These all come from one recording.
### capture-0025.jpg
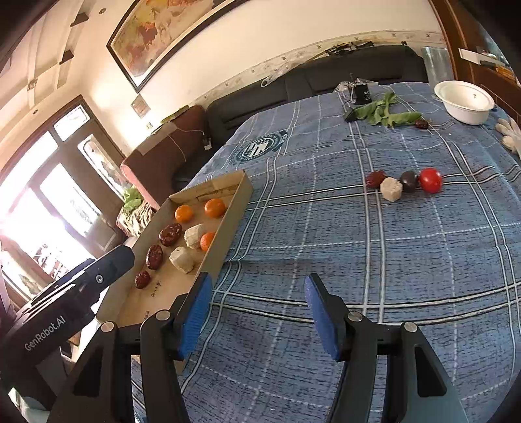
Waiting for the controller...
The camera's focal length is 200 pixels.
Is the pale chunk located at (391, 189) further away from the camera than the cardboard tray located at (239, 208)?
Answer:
No
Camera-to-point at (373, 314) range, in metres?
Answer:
0.128 m
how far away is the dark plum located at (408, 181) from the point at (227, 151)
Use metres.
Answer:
0.462 m
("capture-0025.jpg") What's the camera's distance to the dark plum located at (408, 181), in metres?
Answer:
0.178 m
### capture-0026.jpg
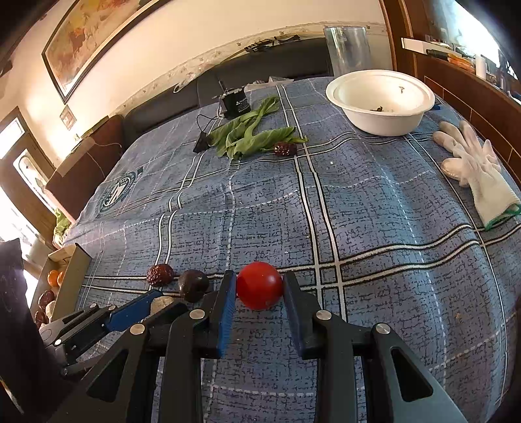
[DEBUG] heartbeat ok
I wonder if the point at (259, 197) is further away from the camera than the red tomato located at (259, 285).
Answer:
Yes
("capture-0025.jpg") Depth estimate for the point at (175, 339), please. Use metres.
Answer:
0.062 m
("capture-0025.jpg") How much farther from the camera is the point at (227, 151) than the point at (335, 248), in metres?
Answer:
0.340 m
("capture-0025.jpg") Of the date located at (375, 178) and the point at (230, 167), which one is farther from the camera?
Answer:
The point at (230, 167)
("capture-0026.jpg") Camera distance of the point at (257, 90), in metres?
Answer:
0.428 m
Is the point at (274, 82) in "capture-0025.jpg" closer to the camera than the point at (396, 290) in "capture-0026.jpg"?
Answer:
No
